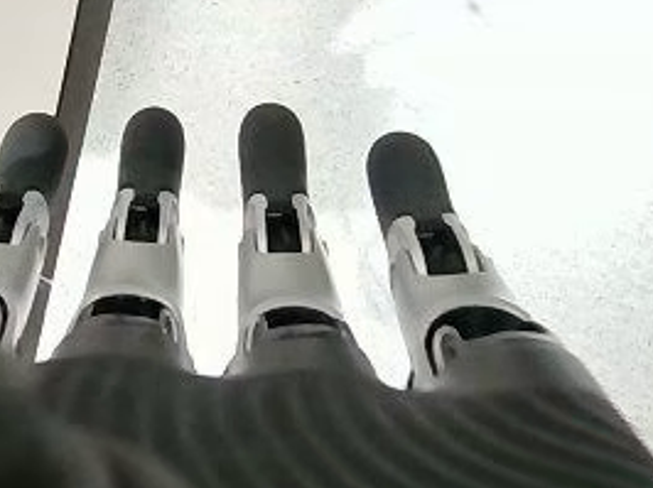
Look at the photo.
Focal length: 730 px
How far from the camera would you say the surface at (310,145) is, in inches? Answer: About 21.0 inches
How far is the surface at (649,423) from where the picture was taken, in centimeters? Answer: About 52.9 centimeters
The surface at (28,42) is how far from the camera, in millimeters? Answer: About 400 millimeters
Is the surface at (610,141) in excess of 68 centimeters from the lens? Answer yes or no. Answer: No
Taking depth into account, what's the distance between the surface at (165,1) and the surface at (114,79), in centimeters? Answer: About 7.5 centimeters
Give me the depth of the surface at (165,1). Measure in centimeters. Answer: About 52.2 centimeters
